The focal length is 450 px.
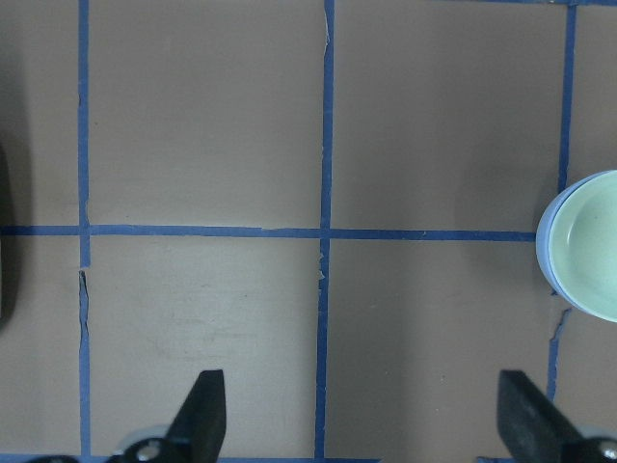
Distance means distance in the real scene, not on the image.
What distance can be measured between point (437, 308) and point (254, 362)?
0.649 feet

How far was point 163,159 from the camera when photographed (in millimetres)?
449

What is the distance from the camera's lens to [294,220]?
454 millimetres

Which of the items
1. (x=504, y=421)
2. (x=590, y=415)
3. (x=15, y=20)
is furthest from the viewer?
(x=590, y=415)

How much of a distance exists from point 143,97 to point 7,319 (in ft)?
0.88

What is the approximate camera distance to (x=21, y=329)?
45.9 centimetres

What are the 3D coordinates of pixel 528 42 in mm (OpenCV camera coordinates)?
(216, -188, 445)

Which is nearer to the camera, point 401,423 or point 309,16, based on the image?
point 309,16

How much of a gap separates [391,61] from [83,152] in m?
0.32

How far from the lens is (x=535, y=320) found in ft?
1.52

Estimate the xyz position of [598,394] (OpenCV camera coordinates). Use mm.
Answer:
(303, 173, 470)

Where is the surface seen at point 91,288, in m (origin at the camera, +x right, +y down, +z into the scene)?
(-0.227, 0.060, 0.457)

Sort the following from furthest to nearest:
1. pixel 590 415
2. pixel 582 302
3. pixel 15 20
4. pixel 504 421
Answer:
pixel 590 415 → pixel 15 20 → pixel 582 302 → pixel 504 421

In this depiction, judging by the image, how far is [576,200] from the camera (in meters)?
0.41

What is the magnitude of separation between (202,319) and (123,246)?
110mm

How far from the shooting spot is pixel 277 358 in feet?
1.52

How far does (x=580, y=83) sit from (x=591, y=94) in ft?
0.05

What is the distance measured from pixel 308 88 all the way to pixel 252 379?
0.30m

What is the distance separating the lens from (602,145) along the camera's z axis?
453 mm

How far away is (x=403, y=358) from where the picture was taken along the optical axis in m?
0.46

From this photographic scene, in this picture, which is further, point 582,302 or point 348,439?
point 348,439

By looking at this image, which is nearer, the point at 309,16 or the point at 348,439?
the point at 309,16

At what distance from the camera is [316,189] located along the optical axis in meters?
0.45
